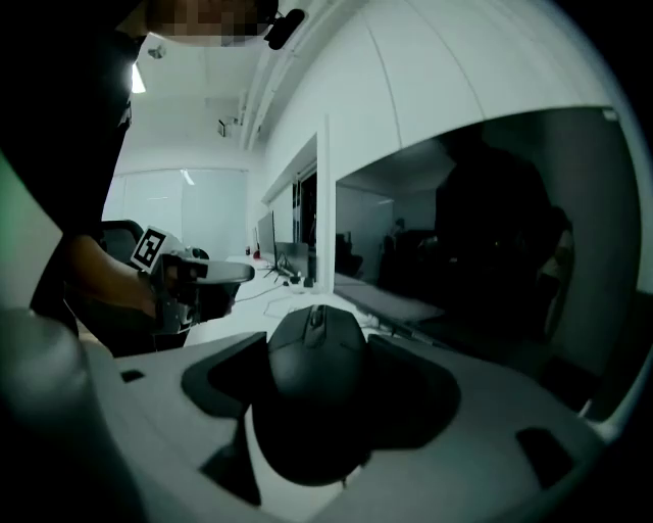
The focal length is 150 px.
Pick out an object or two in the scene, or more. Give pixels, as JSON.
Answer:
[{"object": "computer mouse", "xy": [312, 393]}]

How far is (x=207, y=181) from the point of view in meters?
2.112

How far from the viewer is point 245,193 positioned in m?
2.490

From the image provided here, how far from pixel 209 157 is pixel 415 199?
3.263 m

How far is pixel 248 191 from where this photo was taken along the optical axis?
2511 mm

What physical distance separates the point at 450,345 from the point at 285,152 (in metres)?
2.078

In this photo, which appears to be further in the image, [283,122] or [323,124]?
[283,122]

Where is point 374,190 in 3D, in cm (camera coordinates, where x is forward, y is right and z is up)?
(32.5, 11.9, 16.3)

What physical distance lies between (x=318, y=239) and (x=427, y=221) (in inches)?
28.86

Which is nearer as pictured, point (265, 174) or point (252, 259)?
point (252, 259)

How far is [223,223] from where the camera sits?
7.851ft

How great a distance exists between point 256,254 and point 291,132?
1512 millimetres

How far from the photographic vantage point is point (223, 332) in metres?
0.401

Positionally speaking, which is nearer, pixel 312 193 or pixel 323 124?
pixel 323 124

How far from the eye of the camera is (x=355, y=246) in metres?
0.399

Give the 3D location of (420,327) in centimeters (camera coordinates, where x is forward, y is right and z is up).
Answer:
(24.0, 17.7, -11.9)

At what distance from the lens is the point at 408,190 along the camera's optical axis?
0.253 metres

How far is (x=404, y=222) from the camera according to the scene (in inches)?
10.58
